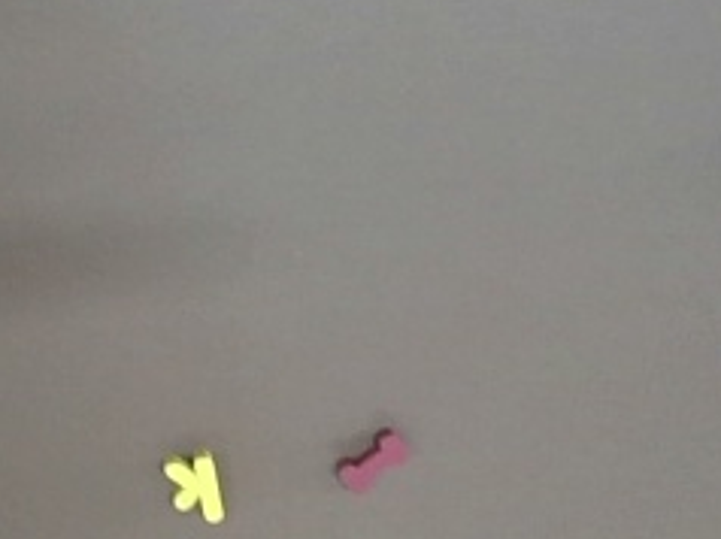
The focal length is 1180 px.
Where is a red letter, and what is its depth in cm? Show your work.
Location: (374, 455)
Edges: (344, 483), (404, 436)
Apparent size = √((404 − 344)² + (483 − 436)²) = 76 px
True size ≈ 3.5 cm
Depth = focal length × true size / apparent size = 1180 × 3.5 / 76 = 54.3 cm
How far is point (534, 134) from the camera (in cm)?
50.5
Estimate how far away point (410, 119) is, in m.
0.497
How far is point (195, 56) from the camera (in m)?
0.480
